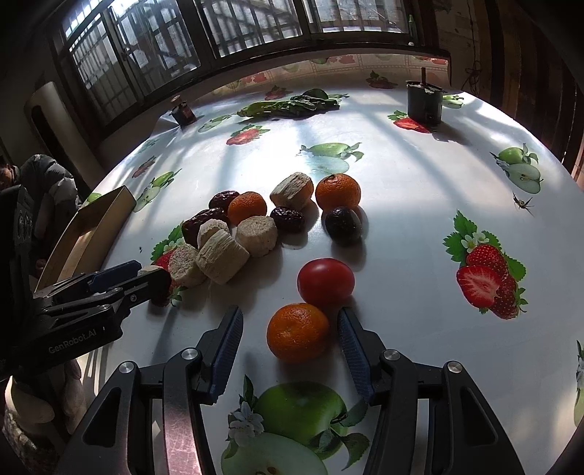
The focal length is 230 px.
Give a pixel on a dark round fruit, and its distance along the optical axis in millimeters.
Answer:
(343,225), 145 millimeters

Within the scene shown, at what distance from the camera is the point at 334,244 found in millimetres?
159

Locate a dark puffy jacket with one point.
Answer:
(47,182)

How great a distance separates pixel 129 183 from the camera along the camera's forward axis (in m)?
0.376

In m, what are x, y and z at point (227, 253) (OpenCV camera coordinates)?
(-0.039, 0.000, 0.140)

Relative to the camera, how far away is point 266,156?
26.0cm

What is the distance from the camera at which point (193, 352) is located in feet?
0.246

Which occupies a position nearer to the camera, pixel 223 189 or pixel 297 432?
pixel 297 432

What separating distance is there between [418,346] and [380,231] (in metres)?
0.086

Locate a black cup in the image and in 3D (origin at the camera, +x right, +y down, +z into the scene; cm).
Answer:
(424,102), at (19.6, -21.6, 22.5)

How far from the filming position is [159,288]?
14.9cm

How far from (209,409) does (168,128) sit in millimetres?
743

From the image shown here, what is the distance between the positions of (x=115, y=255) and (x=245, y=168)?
0.204 meters

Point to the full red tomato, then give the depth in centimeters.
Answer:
(325, 280), 11.7 centimeters

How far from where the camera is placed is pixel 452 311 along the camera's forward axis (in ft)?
0.350

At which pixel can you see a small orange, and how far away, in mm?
[298,331], 102 mm

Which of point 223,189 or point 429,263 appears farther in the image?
point 223,189

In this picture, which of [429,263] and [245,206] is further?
[245,206]

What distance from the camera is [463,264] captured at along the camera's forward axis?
0.121 meters

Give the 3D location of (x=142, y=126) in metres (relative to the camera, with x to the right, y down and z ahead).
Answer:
(-1.075, -0.925, 1.191)

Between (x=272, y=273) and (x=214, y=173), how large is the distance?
0.186 metres

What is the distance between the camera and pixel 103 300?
10.0cm
